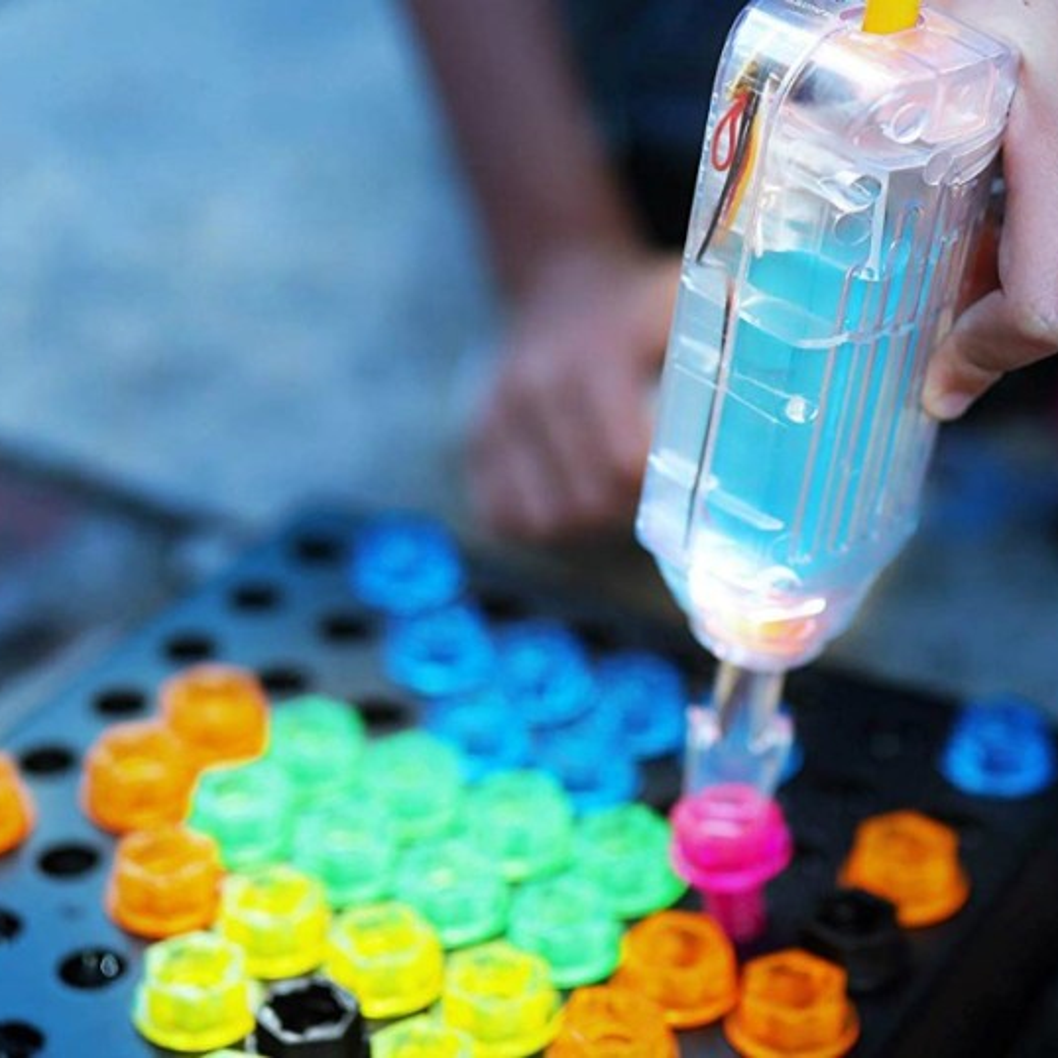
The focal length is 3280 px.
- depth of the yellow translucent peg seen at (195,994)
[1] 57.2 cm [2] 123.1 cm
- 1
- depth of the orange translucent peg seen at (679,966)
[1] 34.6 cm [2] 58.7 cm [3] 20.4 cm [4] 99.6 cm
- 2
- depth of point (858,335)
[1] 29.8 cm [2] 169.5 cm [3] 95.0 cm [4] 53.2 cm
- 4
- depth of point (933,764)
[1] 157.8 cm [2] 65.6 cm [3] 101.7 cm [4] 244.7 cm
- 2
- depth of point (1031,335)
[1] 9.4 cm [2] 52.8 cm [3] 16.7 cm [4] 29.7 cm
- 2
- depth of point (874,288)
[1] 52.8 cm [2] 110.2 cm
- 1
